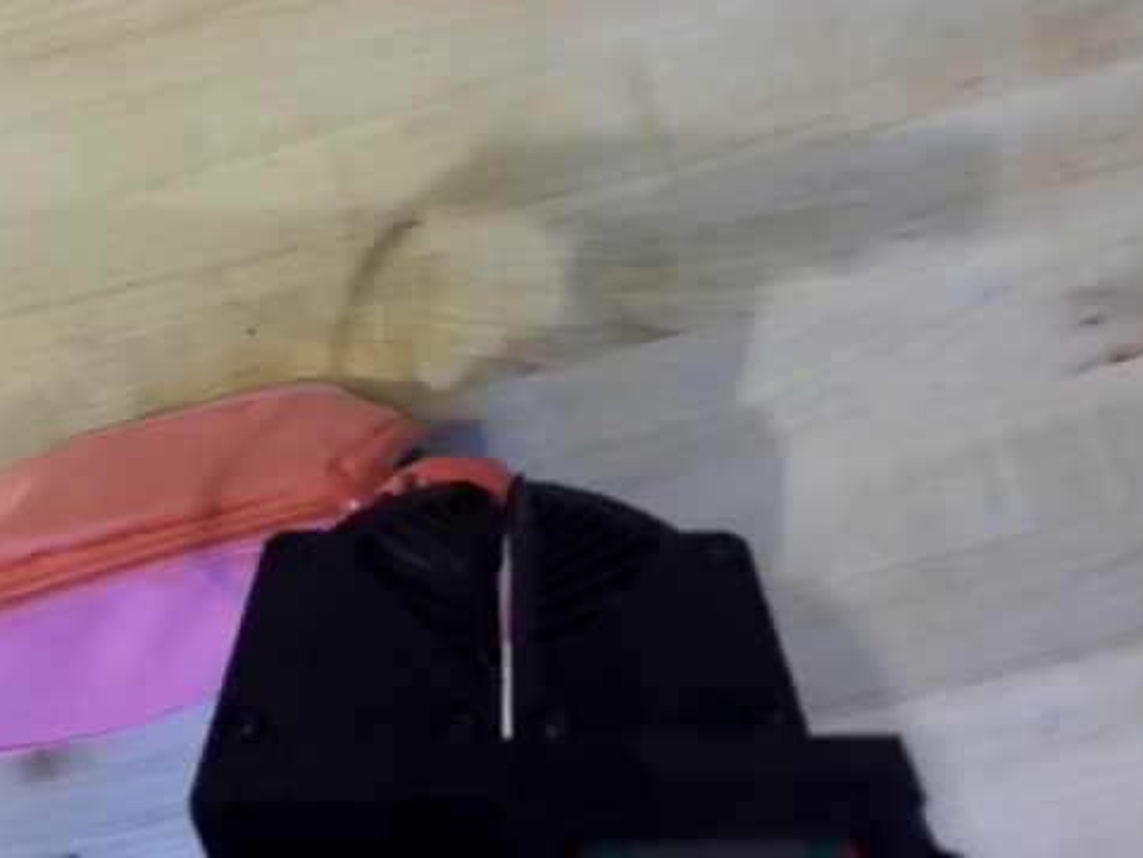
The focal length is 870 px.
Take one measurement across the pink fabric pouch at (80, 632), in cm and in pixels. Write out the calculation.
Actual span ≈ 8.1 cm
Edge pixels: (33, 459), (107, 730)
Span in pixels = √((107 - 33)² + (730 - 459)²) = 281 px
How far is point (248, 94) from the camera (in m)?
0.274
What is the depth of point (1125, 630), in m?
0.281
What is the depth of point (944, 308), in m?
0.273
